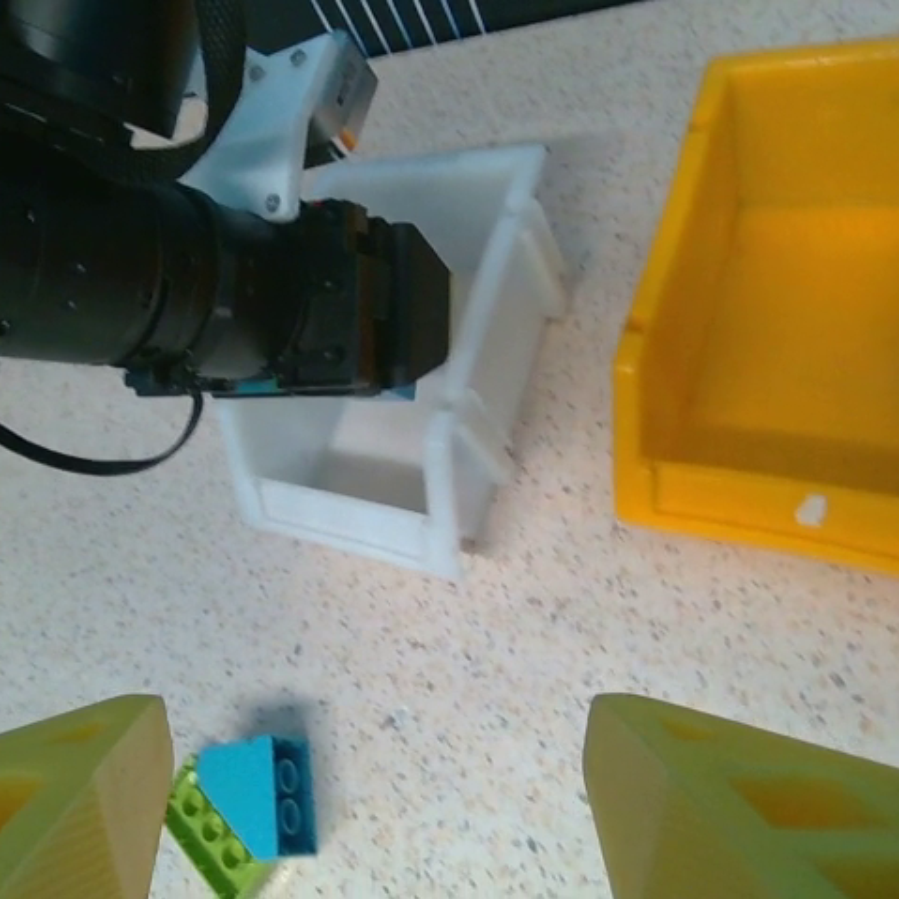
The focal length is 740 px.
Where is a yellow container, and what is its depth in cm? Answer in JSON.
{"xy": [776, 507], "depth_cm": 24.5}
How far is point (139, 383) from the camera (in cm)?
22.6
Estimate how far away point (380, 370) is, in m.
0.262
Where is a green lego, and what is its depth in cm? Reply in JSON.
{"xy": [198, 830], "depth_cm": 33.1}
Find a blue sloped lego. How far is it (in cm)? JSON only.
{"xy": [254, 789], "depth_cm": 30.3}
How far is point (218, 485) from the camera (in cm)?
42.5
